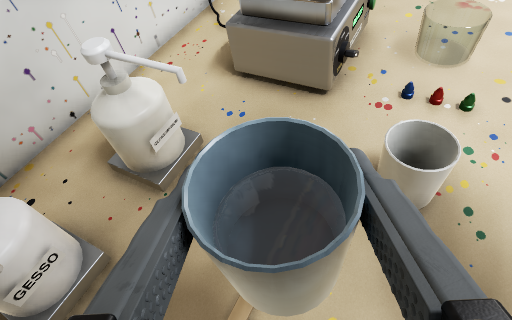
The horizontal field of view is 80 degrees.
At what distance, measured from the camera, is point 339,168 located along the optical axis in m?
0.14

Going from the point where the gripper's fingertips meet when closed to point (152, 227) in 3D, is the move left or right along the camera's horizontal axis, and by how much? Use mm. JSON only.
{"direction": "left", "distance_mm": 48}

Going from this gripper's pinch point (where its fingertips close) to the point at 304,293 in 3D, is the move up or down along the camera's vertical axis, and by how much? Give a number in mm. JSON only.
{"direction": "down", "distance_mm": 51}

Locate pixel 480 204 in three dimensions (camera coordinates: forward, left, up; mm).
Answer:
(352, -257, -51)

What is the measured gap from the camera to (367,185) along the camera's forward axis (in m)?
0.12

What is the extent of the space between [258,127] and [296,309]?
0.09 m

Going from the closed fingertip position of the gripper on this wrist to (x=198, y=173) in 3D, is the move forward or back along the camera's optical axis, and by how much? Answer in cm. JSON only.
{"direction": "back", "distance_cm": 3.3}

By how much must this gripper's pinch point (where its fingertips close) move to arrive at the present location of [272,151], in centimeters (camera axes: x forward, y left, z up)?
(-0.9, 0.1, 1.0)

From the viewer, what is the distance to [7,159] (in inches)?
18.32

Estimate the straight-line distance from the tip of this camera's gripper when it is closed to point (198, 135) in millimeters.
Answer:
303

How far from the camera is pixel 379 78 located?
510 mm

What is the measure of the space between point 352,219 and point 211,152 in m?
0.07

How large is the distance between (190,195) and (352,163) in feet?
0.22

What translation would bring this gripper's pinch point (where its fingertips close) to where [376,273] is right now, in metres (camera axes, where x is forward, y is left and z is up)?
(0.152, -0.116, -0.113)

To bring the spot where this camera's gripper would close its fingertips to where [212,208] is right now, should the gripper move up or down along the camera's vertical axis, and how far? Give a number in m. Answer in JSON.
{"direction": "down", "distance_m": 0.019}

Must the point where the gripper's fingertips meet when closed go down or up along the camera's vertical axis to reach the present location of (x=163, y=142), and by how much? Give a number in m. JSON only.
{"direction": "up", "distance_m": 0.028}

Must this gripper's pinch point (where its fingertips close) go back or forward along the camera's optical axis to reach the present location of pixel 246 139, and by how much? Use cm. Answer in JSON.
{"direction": "back", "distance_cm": 1.9}

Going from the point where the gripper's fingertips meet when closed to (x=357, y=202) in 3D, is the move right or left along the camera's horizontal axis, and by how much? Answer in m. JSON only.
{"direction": "right", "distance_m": 0.027}

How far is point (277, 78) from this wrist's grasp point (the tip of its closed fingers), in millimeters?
383

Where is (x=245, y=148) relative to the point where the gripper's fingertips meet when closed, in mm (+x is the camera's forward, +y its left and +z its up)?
(-15, 15, 11)
